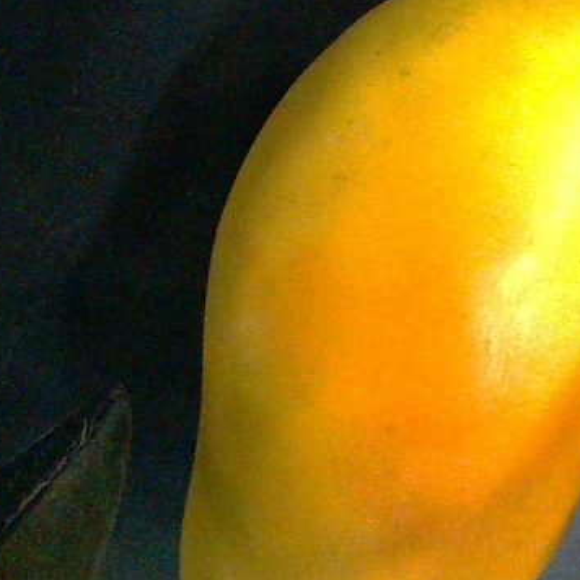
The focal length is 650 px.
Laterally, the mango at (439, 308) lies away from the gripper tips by 0.003 m to the right.
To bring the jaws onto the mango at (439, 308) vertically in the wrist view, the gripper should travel 0.030 m up.
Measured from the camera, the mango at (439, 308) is 0.072 m away.
